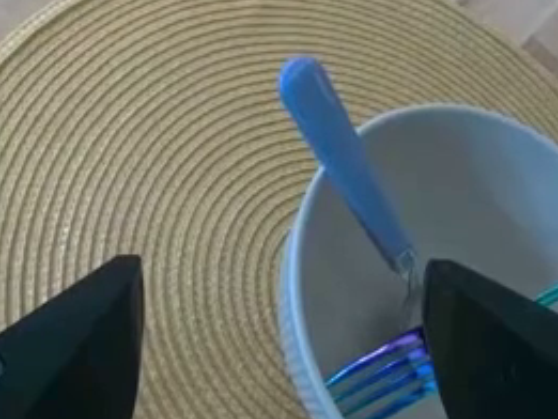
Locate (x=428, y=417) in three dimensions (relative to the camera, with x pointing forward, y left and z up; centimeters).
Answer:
(32.9, -6.8, -9.6)

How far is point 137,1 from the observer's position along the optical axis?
0.359m

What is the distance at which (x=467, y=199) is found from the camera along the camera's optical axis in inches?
13.09

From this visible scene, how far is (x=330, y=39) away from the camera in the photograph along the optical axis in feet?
1.294

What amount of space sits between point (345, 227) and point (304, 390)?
0.082 m

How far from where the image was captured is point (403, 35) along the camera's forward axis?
0.415m

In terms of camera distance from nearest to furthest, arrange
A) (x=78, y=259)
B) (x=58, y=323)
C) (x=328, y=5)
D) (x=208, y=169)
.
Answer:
1. (x=58, y=323)
2. (x=78, y=259)
3. (x=208, y=169)
4. (x=328, y=5)

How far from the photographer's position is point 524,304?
0.303 ft

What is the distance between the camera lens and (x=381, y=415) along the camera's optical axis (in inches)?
11.80

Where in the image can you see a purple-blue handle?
(341, 169)

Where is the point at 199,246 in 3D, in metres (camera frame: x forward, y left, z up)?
(0.325, 0.037, -0.017)

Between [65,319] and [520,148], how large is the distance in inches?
10.63

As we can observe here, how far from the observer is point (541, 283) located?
338mm

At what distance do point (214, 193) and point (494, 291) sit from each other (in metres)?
0.249

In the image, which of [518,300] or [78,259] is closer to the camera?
[518,300]

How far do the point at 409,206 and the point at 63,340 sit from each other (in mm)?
268

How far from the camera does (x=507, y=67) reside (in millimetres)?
433
